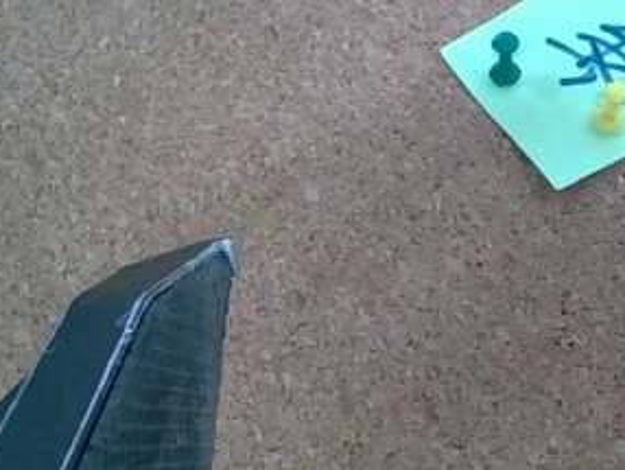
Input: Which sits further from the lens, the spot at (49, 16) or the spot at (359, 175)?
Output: spot at (49, 16)
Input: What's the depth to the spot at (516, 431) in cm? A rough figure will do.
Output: 18
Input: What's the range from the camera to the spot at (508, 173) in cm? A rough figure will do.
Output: 21
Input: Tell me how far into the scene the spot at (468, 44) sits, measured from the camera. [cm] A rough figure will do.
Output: 22
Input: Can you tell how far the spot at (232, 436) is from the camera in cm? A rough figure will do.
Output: 19
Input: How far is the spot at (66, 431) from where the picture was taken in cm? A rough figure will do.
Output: 7
